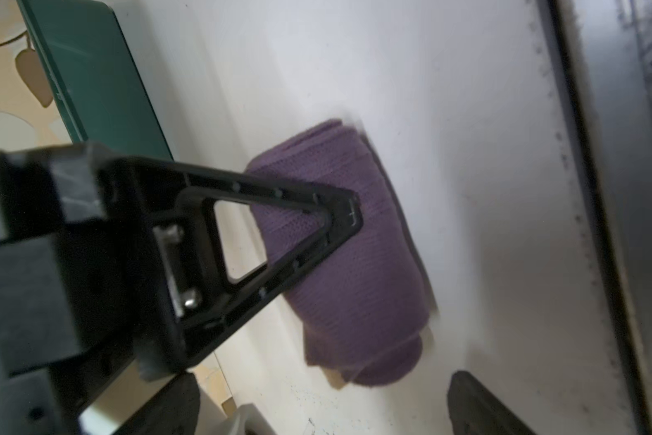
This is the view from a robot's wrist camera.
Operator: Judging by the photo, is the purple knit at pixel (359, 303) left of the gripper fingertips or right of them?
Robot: right
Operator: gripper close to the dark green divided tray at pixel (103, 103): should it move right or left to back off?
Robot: right
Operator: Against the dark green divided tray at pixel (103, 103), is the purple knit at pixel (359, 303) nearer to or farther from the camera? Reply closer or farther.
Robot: closer
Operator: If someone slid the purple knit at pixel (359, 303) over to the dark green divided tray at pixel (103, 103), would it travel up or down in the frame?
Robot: up
